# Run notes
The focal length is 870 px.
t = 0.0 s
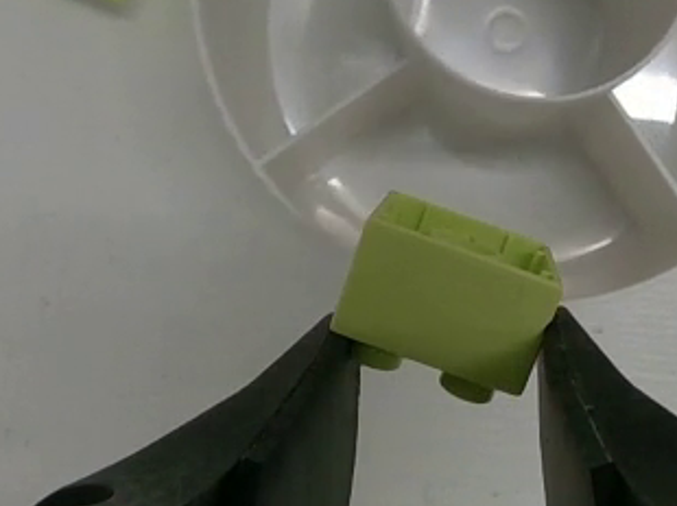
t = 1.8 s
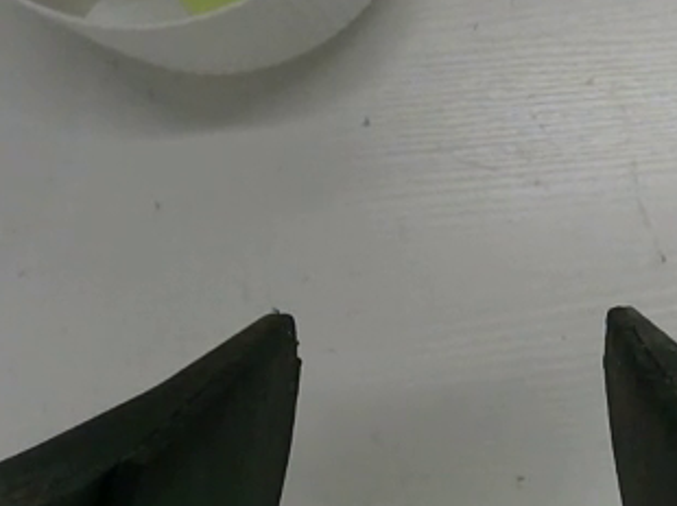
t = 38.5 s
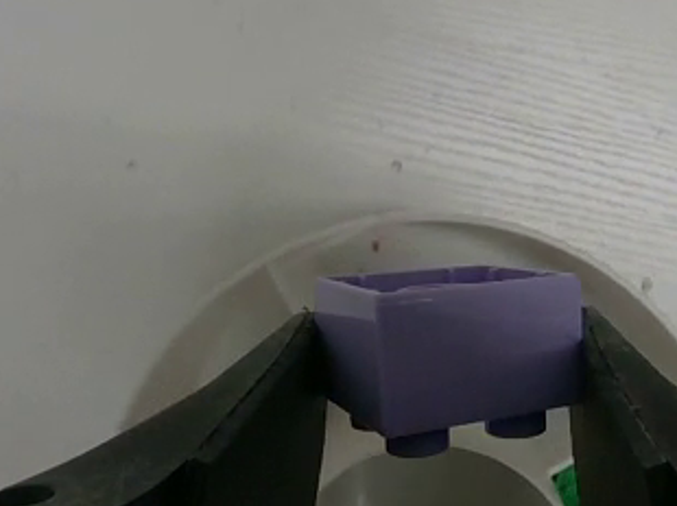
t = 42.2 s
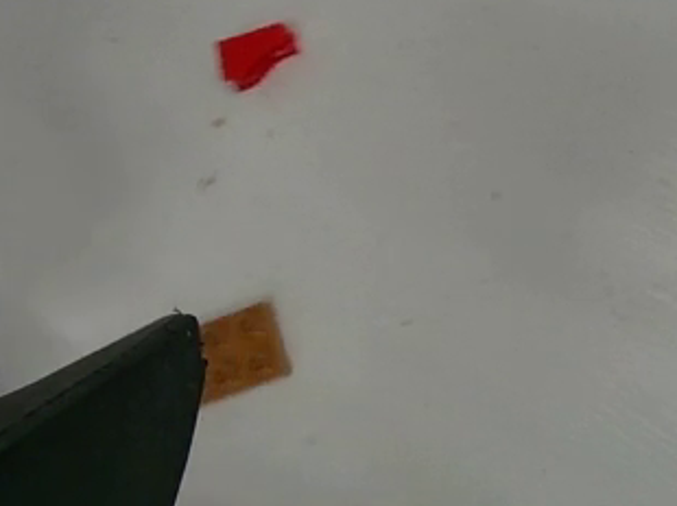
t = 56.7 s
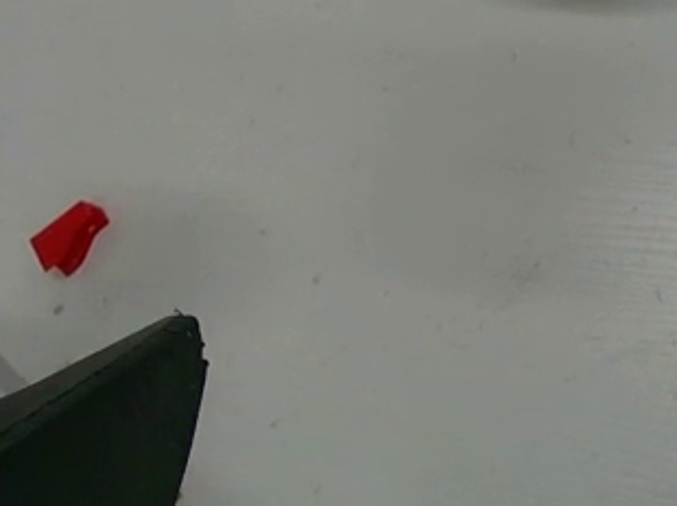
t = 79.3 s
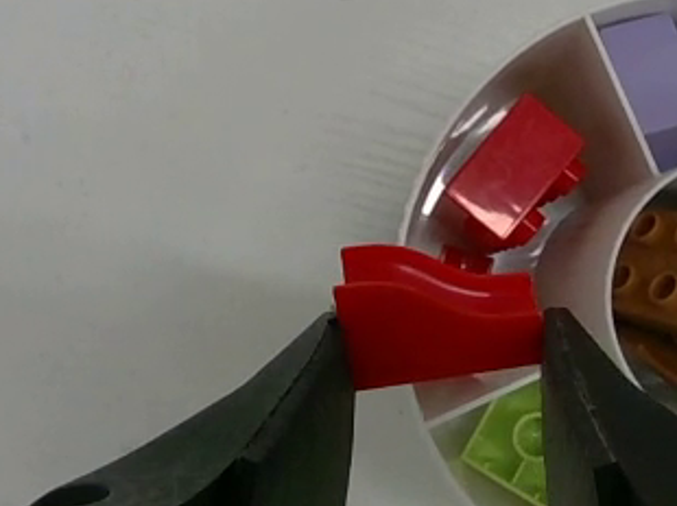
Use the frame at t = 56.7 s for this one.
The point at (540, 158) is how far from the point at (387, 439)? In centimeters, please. 13.3 cm
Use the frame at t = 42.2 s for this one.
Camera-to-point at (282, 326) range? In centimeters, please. 36.8 cm
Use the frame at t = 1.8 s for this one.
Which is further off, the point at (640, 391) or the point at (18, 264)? The point at (18, 264)
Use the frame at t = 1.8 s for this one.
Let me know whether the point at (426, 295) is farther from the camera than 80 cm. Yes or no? No
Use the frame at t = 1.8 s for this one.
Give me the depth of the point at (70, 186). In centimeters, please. 35.4 cm
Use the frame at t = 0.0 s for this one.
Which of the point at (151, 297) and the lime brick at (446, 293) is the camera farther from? The point at (151, 297)
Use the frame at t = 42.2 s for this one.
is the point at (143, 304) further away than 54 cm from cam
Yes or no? No
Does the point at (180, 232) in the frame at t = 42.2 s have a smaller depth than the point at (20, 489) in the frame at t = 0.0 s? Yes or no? No
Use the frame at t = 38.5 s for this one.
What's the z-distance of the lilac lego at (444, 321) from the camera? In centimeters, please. 12.4 cm
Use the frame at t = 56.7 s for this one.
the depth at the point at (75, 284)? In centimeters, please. 43.0 cm
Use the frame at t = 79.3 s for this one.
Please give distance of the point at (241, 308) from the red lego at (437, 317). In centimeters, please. 16.3 cm
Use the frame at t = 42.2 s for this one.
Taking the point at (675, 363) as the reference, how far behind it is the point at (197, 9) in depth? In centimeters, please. 9.1 cm
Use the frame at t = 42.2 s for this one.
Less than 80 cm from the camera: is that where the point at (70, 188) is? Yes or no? Yes
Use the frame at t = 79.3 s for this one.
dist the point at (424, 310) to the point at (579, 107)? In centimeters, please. 9.2 cm
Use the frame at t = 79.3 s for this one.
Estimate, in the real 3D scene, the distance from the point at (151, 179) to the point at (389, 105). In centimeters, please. 8.3 cm
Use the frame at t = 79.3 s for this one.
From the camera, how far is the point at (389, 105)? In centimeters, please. 29.3 cm
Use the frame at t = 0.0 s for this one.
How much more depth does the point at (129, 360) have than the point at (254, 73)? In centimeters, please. 8.5 cm
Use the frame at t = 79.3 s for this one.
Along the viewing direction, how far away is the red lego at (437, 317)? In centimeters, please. 13.9 cm
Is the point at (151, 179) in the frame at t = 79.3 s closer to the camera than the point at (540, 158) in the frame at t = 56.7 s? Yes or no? Yes
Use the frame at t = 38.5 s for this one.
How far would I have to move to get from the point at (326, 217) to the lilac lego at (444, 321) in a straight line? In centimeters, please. 16.8 cm
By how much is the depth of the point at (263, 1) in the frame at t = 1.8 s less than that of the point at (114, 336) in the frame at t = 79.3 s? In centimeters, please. 5.0 cm
